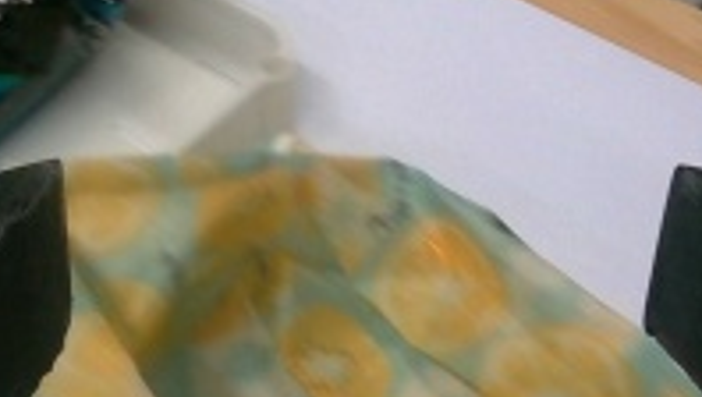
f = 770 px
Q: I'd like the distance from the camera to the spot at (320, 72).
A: 37.9 cm
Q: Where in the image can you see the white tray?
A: (218, 76)
